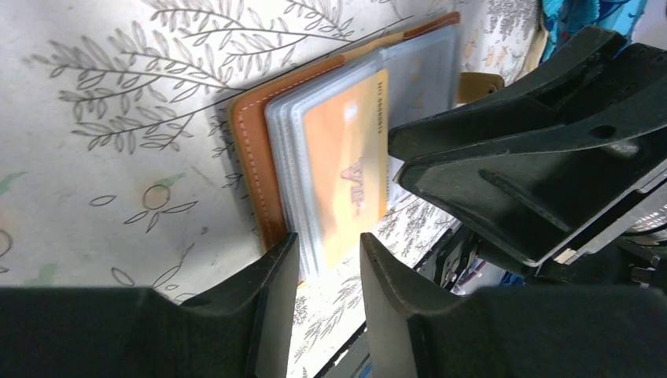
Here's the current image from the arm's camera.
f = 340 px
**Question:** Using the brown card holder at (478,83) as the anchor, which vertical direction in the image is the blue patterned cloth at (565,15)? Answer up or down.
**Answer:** Up

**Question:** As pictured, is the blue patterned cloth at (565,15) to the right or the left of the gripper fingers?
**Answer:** Right

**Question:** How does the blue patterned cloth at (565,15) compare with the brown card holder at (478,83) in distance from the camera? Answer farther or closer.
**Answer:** Farther

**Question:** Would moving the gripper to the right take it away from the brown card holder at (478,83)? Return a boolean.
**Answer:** False

